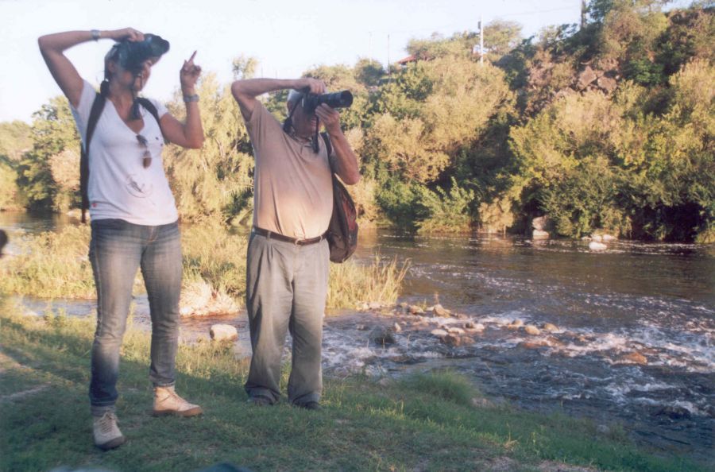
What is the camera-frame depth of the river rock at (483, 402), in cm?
682.8
